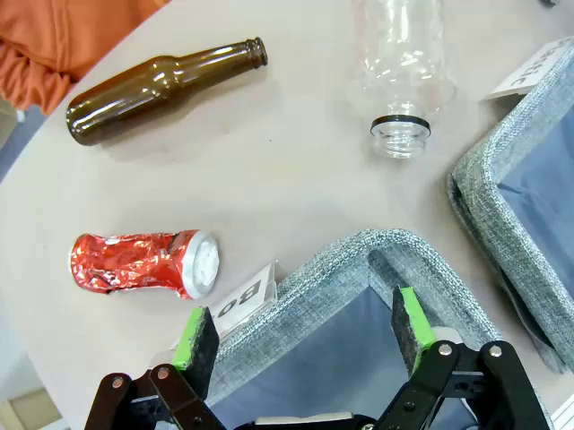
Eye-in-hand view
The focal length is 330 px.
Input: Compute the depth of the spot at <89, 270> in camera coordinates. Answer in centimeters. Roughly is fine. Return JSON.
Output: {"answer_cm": 23}
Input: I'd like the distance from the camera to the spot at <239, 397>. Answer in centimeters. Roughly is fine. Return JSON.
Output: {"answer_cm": 24}
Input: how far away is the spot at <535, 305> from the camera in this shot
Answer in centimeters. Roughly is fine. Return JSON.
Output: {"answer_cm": 16}
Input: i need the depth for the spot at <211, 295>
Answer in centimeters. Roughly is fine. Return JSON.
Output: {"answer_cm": 26}
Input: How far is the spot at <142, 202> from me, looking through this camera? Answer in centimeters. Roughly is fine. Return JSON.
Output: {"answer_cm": 28}
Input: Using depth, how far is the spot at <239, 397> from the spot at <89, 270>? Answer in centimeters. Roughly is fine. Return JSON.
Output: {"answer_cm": 16}
